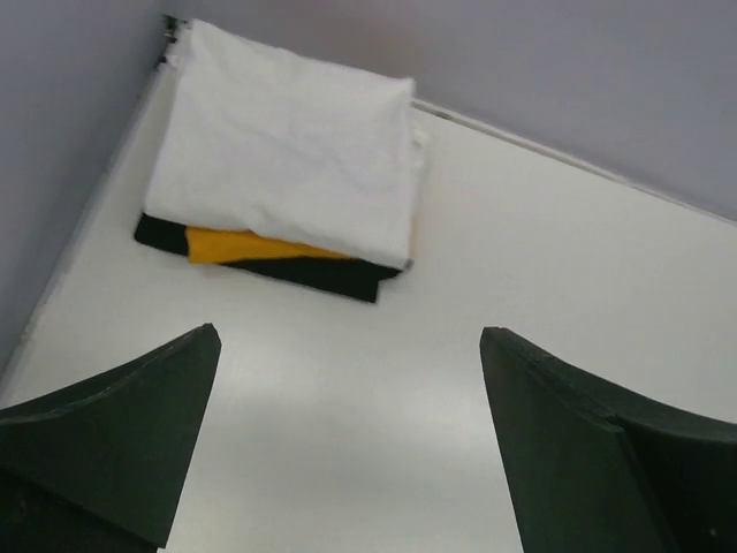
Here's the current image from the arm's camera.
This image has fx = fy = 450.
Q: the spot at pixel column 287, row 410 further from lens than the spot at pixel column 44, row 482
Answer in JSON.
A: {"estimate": true}
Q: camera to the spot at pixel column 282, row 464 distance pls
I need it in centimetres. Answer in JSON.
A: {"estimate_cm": 42.7}
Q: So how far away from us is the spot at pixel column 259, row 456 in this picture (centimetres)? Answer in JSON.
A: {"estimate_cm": 42.5}
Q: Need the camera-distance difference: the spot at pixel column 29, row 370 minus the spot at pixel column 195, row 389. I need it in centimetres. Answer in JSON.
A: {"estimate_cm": 27.7}
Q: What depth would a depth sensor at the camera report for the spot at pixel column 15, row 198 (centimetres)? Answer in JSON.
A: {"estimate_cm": 36.9}
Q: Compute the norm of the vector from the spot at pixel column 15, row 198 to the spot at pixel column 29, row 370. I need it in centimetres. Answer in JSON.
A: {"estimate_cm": 15.4}
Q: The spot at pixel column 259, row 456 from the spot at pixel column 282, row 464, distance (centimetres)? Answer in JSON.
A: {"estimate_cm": 2.3}
